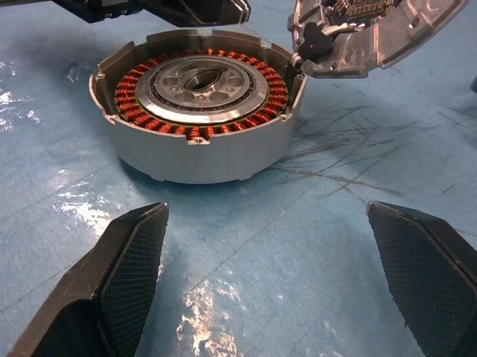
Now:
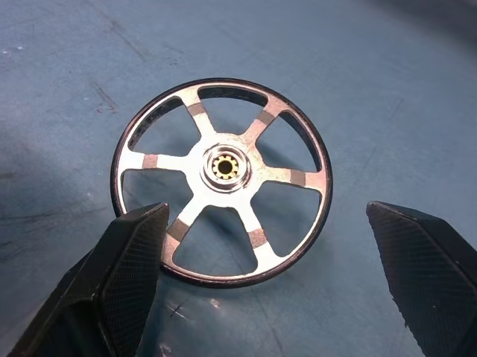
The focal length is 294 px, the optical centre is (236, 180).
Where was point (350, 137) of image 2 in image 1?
out of view
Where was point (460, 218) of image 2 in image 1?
out of view
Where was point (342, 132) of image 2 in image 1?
out of view
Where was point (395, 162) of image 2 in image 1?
out of view
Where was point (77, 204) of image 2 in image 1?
[414, 122]
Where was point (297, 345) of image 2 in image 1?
out of view
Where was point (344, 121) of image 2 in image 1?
out of view
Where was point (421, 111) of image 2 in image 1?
out of view
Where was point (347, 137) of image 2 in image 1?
out of view
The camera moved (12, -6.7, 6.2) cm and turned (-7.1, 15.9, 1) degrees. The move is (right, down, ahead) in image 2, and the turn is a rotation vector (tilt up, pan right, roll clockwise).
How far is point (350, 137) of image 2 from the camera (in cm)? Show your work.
Same point in image 1: out of view, so can't triangulate
Estimated depth: about 18.9 cm
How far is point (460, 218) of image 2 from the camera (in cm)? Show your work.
Same point in image 1: out of view, so can't triangulate
Estimated depth: about 17.4 cm
